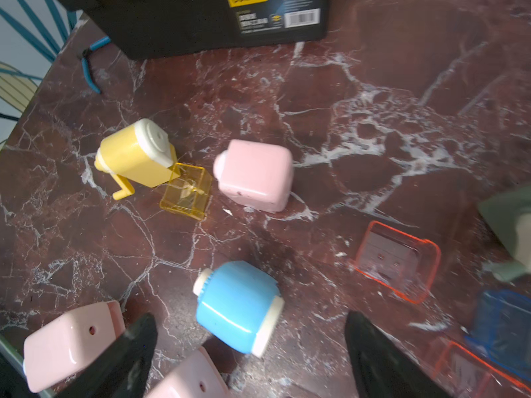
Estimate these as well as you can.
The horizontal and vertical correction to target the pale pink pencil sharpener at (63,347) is 182 mm to the left and 132 mm down.
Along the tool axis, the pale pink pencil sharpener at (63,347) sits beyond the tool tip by 69 mm.
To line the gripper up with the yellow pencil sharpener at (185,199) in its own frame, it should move 92 mm to the left and 56 mm down.
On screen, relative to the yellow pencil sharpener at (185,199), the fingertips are lower.
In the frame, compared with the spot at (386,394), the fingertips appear higher.
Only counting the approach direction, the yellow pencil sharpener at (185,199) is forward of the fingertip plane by 214 mm.
